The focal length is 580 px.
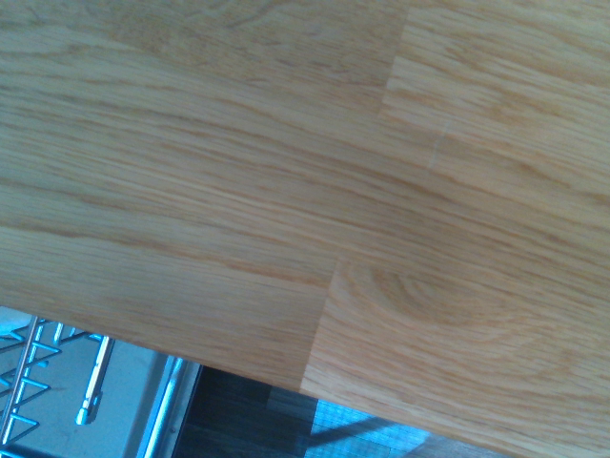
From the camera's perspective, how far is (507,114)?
18.0 centimetres

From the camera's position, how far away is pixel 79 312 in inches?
7.23

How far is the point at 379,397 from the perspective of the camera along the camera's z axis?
181mm

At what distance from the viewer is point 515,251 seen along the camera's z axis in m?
0.181

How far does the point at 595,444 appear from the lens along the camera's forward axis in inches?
7.11

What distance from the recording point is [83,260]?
18.4 centimetres

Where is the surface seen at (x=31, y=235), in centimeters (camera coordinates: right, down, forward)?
(-8.7, 0.4, 18.4)

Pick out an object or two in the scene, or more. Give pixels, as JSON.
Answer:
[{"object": "dishwasher rack", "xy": [21, 377]}, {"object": "pale oak worktop", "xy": [305, 180]}]

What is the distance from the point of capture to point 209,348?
7.21 inches

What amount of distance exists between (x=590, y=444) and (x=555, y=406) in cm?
1.6

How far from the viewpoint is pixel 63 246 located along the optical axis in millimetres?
184

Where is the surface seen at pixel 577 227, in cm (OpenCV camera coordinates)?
(8.4, 0.1, 18.0)

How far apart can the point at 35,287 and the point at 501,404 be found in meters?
0.150
